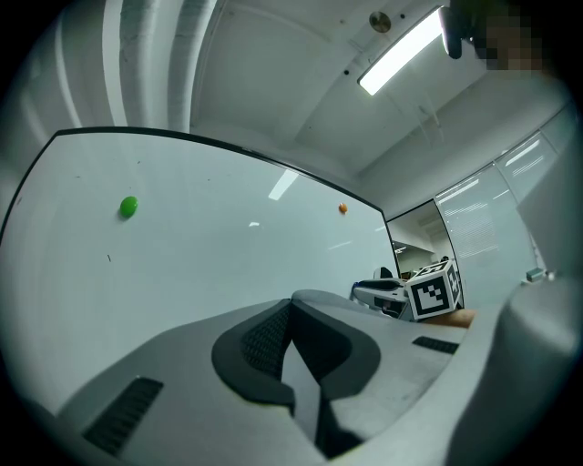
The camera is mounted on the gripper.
Estimate depth: the point at <204, 259>. Give it in centimetres. The distance between the lens and the point at <204, 259> is 17.1 cm.
What's the camera depth reading for the point at <410, 166>? Give it in centimetres. The z-distance from the camera to the point at <410, 166> is 174.3 cm.
For my depth test, please say which of the point at <334, 248> and the point at <201, 207> is the farther object. Of the point at <334, 248> and the point at <201, 207>, the more remote from the camera is the point at <334, 248>.
How far into the scene is the point at <391, 197>, counting from the camera? Give it in centimetres. From where the picture was taken, the point at <391, 197> is about 208.4 cm away.
